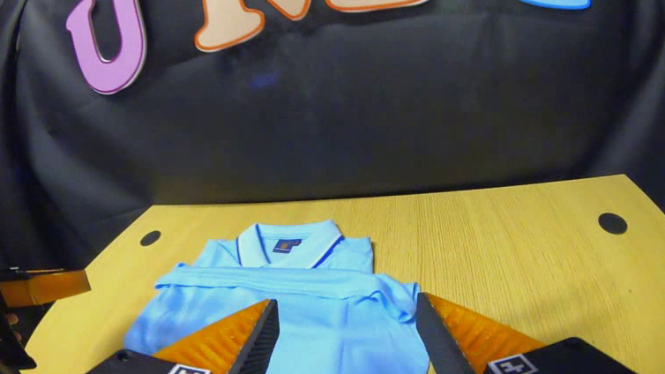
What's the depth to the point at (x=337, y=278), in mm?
That's 306 mm.
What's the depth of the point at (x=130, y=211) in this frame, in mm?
Estimated at 615 mm.
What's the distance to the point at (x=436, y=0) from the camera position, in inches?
It's roughly 11.2 in from the lens.
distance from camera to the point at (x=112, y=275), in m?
0.386 m.
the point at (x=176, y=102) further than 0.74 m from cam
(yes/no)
no
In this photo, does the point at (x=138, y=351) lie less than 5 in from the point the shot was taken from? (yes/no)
no
